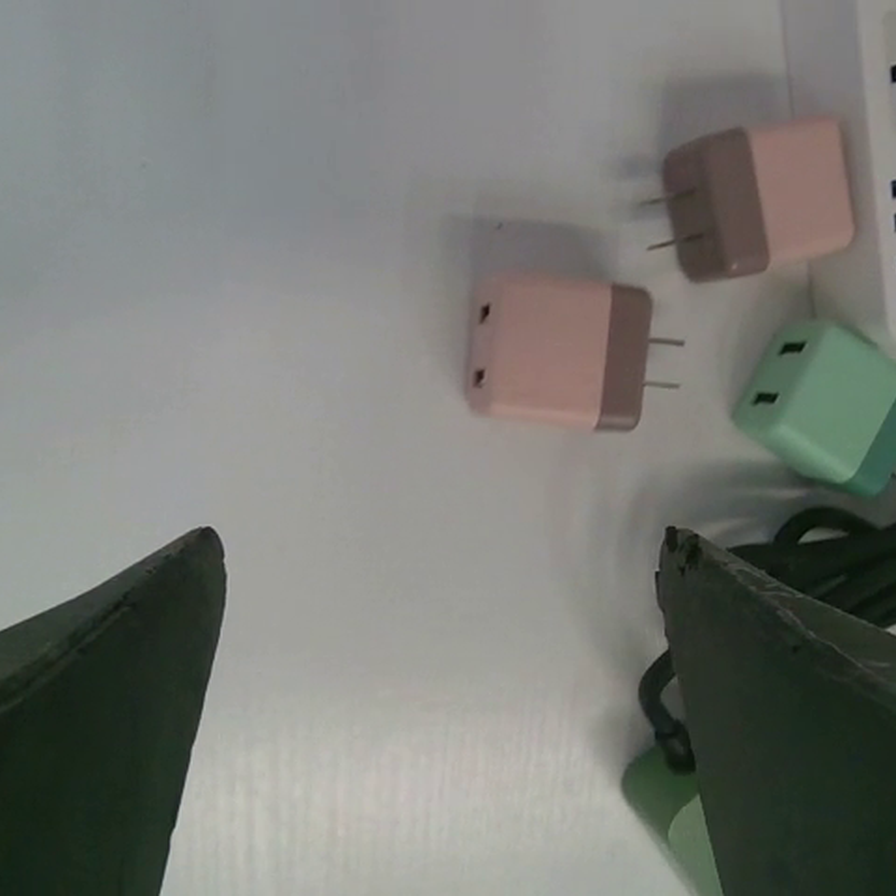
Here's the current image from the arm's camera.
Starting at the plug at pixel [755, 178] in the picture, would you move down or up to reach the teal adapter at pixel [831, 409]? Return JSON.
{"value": "down"}
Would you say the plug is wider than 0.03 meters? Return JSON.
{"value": true}
